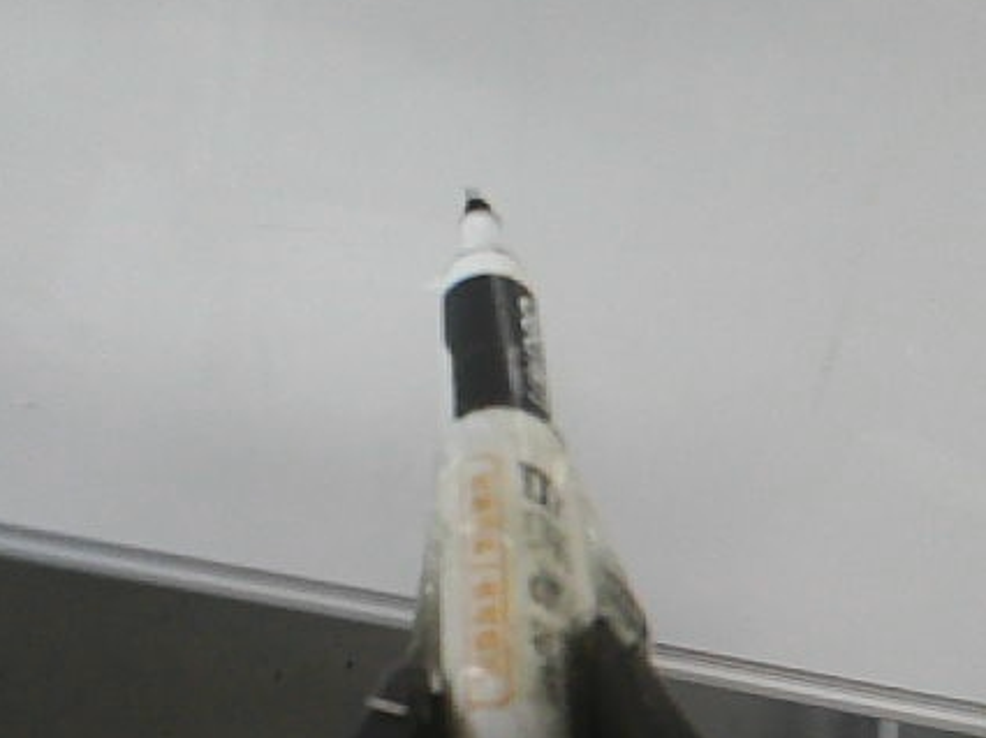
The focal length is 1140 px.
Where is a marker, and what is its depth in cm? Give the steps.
Location: (517, 579)
Edge pixels: (437, 608), (597, 604)
Apparent size = sqrt((597 - 437)^2 + (608 - 604)^2) = 160 px
Real size ≈ 1.7 cm
Distance from the camera = focal length * real size / apparent size = 1140 * 1.7 / 160 = 12.1 cm
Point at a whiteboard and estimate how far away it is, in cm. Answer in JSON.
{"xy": [871, 200], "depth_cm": 31.5}
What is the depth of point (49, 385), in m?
0.40
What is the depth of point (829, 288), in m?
0.34
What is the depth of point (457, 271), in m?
0.15
